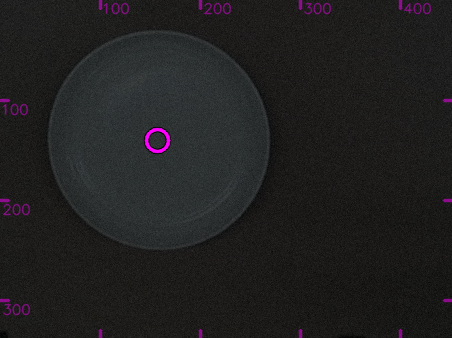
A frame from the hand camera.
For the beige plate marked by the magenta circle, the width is 7.9 inches.
